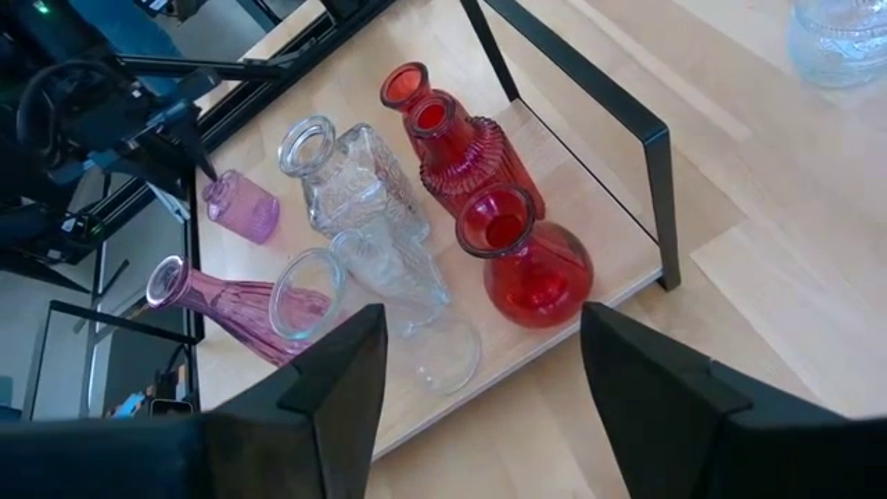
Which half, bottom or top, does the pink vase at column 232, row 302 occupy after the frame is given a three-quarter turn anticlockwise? top
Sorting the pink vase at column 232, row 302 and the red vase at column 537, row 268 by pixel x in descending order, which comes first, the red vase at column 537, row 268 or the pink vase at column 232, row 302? the red vase
